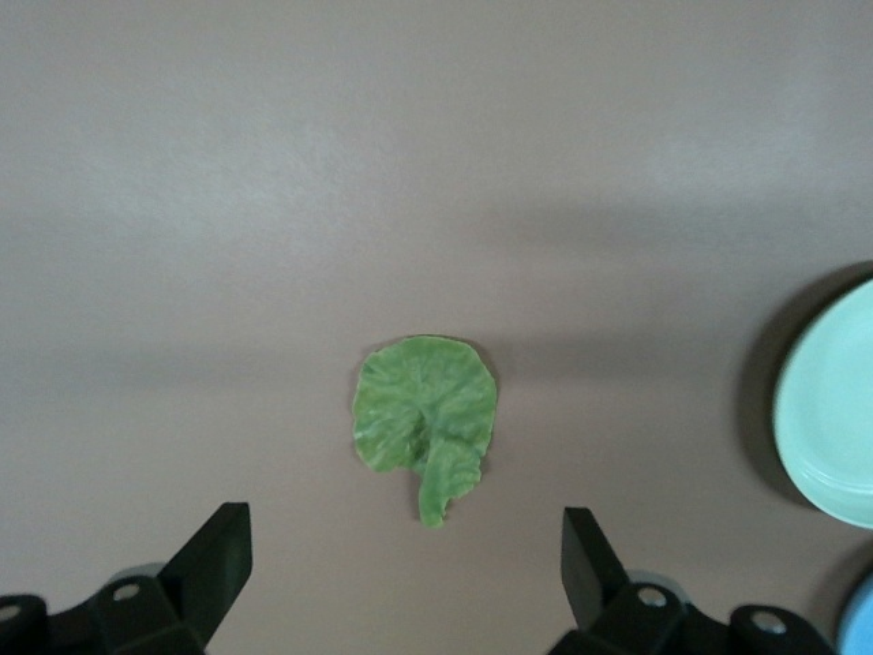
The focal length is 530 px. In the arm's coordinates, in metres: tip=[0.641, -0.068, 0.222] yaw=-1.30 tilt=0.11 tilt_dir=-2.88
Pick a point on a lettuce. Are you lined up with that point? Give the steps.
Lettuce: at (426, 396)
Spot straight below the gripper: (426, 358)
Gap right in the image ≈ -0.001 m
Gap up in the image ≈ -0.028 m
Image right, in the arm's axes = (cos(yaw), sin(yaw)) = (cos(-1.30), sin(-1.30)) = (0.267, -0.964)
Image up, in the arm's axes = (-sin(yaw), cos(yaw)) = (0.964, 0.267)
Move = gap right × image right + gap up × image up = -0.001 × (0.267, -0.964) + (-0.028) × (0.964, 0.267) = (-0.027, -0.007) m
New position = tip + move = (0.641, -0.068) + (-0.027, -0.007) = (0.614, -0.075) m
Distance to move = √((-0.027)² + (-0.007)²) = 0.028 m
Lined up (within 0.02 m)? 0.028 ≥ 0.02, so no
